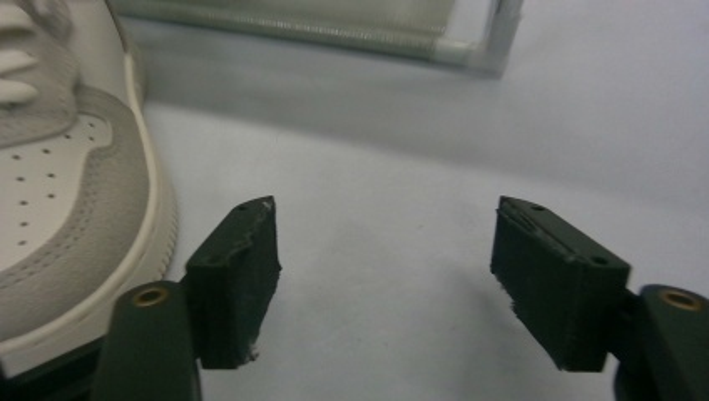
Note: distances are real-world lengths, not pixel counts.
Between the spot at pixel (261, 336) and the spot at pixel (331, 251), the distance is 3.5 cm.
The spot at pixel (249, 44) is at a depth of 19.5 cm.
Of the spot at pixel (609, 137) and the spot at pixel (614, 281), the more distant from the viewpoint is the spot at pixel (609, 137).
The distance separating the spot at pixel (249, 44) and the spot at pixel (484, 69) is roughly 12.2 cm.
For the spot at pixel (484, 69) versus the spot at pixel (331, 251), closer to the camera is the spot at pixel (331, 251).
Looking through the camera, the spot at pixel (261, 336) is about 11.0 cm away.
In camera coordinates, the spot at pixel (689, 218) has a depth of 12.7 cm.
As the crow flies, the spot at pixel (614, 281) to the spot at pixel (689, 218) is 9.6 cm.
